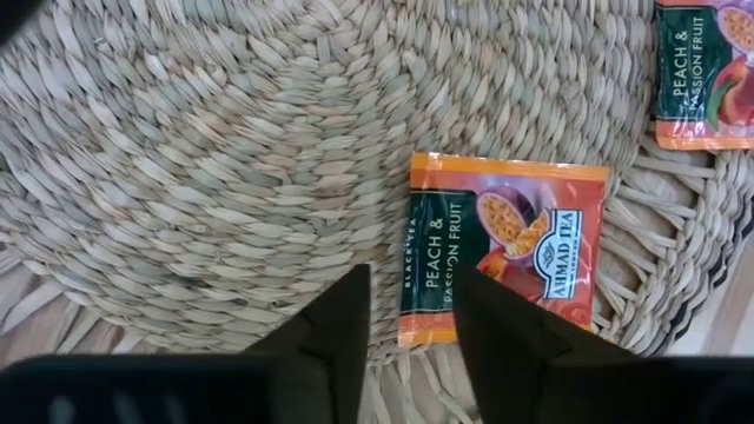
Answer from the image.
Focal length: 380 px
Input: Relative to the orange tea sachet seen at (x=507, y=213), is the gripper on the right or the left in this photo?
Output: left
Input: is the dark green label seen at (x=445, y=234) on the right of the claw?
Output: yep
